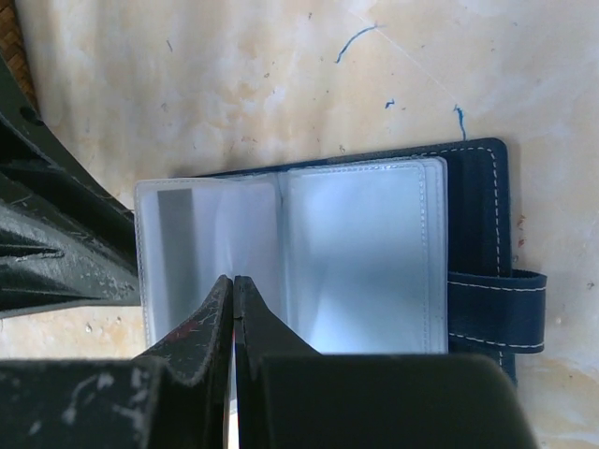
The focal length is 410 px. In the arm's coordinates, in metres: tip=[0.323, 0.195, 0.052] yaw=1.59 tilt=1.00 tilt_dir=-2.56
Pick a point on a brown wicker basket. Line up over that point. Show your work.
Brown wicker basket: pixel (6, 30)
Going straight down, the gripper lands at: (273, 273)
Error right in the picture ≈ -0.244 m
Error up in the picture ≈ 0.156 m
Picture right, in the arm's axes = (cos(yaw), sin(yaw)) = (cos(1.59), sin(1.59)) = (-0.019, 1.000)
Picture up, in the arm's axes = (-sin(yaw), cos(yaw)) = (-1.000, -0.019)
Move = error right × picture right + error up × picture up = -0.244 × (-0.019, 1.000) + 0.156 × (-1.000, -0.019) = (-0.151, -0.247) m
Target = tip + move = (0.323, 0.195) + (-0.151, -0.247) = (0.172, -0.052) m
Length of the move = √((-0.151)² + (-0.247)²) = 0.289 m
Lined up before the move (within 0.02 m)? 0.289 ≥ 0.02, so no
